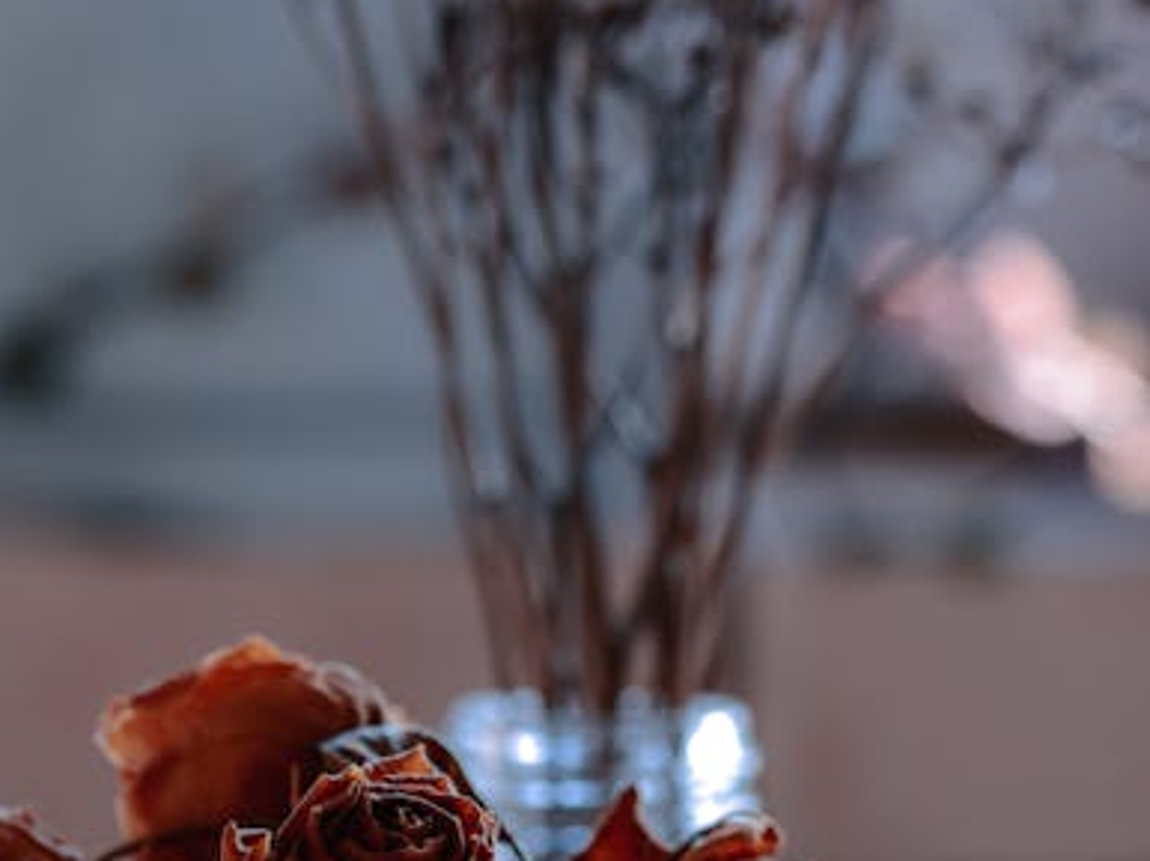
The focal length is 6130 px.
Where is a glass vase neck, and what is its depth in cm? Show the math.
Location: (603, 761)
Edges: (460, 758), (761, 764)
Apparent span = sqrt((761 - 460)^2 + (764 - 758)^2) = 301 px
True span: about 4.5 cm
Depth = focal length * true span / apparent span = 6130 * 4.5 / 301 = 91.6 cm
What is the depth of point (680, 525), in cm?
92.4
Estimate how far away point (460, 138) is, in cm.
90.8
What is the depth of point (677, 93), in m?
0.915
